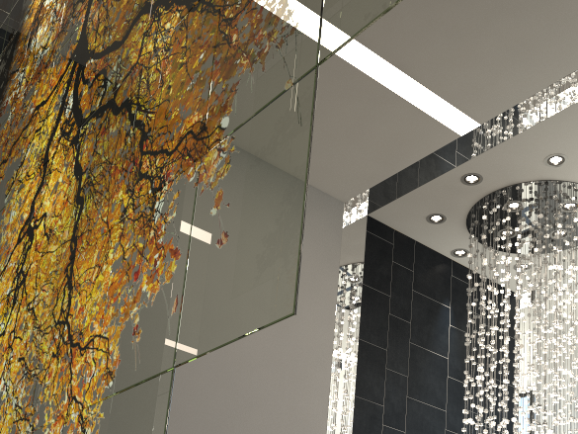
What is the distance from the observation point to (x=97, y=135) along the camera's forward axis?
2.98 metres

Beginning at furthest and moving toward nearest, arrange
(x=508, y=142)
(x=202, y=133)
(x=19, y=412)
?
1. (x=508, y=142)
2. (x=19, y=412)
3. (x=202, y=133)

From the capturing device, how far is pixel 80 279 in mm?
2661

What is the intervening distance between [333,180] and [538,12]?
96.3 inches

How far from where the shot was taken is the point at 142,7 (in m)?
3.03

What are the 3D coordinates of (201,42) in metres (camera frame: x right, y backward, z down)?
(-0.24, -2.51, -0.46)

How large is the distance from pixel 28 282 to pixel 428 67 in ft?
14.2

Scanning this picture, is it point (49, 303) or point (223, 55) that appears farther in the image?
point (49, 303)

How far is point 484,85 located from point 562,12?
821mm

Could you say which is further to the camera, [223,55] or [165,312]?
[223,55]

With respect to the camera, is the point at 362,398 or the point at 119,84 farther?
the point at 362,398

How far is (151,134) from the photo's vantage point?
2577 mm

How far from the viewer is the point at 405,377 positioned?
8083 millimetres

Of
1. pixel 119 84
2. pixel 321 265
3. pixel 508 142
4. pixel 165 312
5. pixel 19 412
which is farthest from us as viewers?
pixel 321 265

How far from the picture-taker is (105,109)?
3.01 m

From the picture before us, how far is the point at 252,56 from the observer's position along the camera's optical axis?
2.21m

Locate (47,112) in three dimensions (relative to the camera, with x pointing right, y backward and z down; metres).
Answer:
(-0.96, -3.59, -0.40)

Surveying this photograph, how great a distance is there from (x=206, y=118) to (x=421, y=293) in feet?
21.6

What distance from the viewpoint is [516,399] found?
6.99 metres

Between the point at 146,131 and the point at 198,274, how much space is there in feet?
2.37

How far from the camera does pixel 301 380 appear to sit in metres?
7.26

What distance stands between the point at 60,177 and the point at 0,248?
0.58 metres

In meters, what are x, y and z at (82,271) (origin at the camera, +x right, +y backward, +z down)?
(-0.64, -2.67, 0.16)
